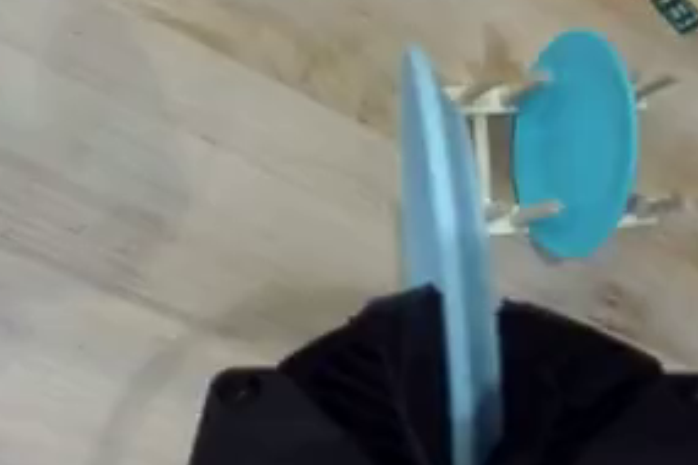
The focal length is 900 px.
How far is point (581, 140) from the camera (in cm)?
44.2
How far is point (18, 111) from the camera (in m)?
0.44
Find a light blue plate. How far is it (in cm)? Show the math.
Pixel: (574, 143)
Edges: (575, 33), (575, 258)
Apparent size = 258 - 33 = 225 px
Real size: about 11.2 cm
Depth = focal length * real size / apparent size = 900 * 11.2 / 225 = 44.8 cm
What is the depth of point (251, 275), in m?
0.47
